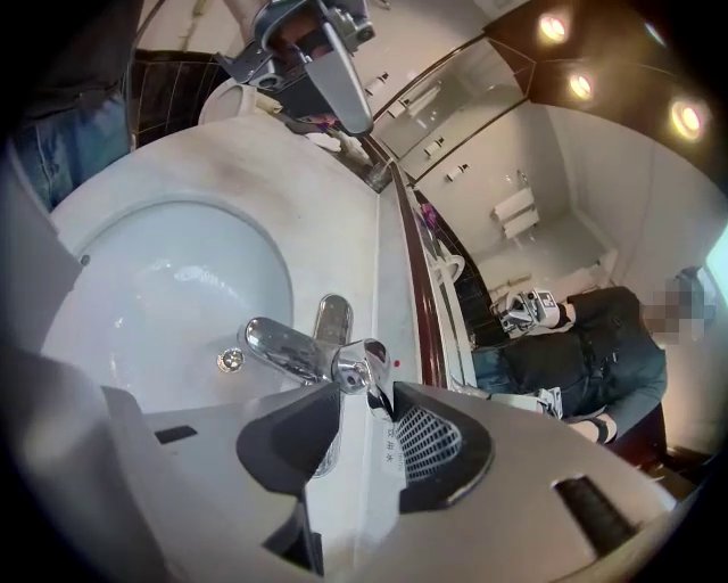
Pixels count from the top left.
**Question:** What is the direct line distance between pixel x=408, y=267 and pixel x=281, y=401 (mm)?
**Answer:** 315 mm

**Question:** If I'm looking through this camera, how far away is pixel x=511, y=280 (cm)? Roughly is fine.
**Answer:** 133 cm

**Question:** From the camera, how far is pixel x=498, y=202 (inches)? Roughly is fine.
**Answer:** 43 in

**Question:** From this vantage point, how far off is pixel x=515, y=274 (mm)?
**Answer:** 1300 mm

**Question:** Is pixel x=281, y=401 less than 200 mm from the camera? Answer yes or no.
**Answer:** yes

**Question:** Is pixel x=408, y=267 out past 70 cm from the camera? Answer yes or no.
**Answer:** no

